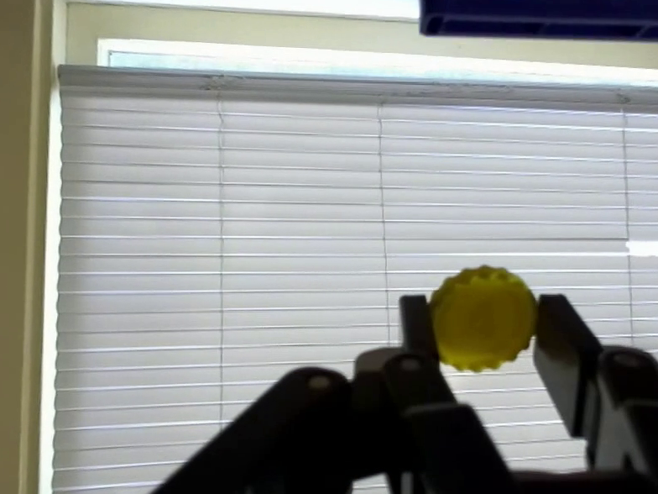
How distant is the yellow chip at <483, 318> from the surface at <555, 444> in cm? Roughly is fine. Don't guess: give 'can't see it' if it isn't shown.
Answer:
67 cm.
